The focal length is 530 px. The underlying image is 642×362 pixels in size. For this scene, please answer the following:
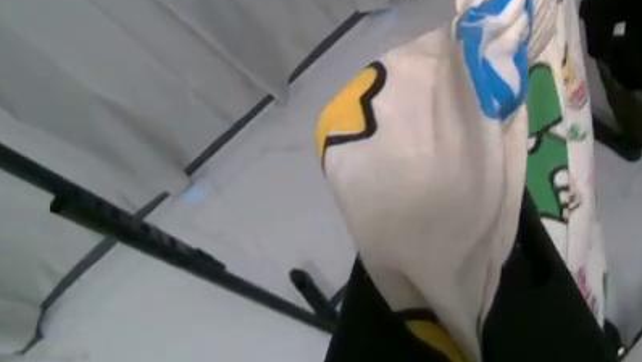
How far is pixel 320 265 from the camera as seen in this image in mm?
1291

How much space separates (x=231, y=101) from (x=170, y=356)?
2.252 feet

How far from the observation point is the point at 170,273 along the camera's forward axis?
58.04 inches

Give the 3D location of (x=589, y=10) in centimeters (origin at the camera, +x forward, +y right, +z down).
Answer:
(76.1, 42.5, -26.9)

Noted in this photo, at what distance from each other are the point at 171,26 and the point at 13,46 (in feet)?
1.091

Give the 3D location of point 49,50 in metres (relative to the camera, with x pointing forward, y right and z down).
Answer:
(1.240, -0.600, -0.293)

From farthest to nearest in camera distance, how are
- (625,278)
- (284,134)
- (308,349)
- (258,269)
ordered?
1. (284,134)
2. (258,269)
3. (308,349)
4. (625,278)

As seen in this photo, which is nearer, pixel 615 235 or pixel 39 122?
pixel 615 235

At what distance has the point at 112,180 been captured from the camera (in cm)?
147.8

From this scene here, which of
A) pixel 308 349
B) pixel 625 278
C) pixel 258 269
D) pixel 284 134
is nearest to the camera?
pixel 625 278

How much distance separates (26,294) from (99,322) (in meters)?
0.218

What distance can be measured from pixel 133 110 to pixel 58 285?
0.547 metres

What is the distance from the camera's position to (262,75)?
4.872 ft

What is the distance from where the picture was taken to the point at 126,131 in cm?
143.4

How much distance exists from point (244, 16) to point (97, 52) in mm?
369

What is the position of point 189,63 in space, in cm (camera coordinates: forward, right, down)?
(143.0, -34.2, -31.2)

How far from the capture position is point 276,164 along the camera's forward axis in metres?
1.487

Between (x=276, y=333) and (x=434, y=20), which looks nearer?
(x=276, y=333)

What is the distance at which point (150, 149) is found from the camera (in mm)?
1481

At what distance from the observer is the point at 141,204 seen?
1575mm

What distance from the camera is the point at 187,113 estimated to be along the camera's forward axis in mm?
1513

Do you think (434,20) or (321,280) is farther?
(434,20)

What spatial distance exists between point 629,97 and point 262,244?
0.929m
